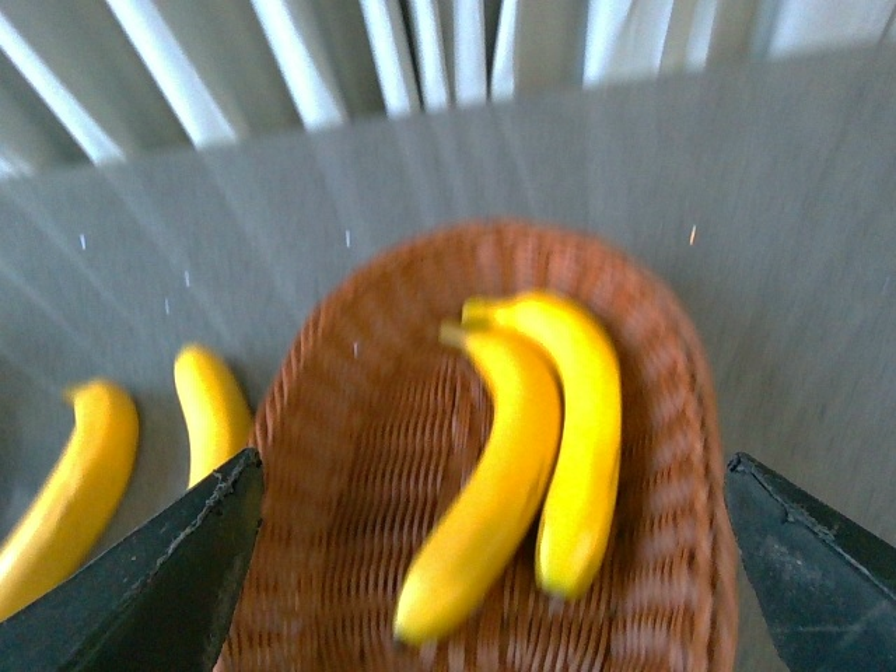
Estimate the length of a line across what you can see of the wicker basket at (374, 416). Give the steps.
Real size ≈ 23.2 cm
Edges: (258, 445), (718, 445)
Size in pixels = 718 - 258 = 460 px
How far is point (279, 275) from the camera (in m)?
0.479
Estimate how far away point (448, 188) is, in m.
0.510
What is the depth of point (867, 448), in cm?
30.8
